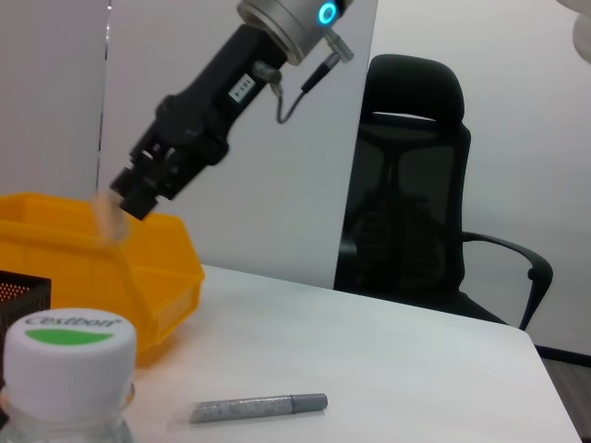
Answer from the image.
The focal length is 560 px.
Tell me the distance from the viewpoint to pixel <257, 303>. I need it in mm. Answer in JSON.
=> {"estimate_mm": 722}
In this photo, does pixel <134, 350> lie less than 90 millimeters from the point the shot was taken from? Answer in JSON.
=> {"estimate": false}
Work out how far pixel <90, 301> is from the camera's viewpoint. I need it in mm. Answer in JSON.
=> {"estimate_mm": 485}
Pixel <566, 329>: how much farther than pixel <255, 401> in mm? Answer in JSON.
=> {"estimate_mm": 1983}
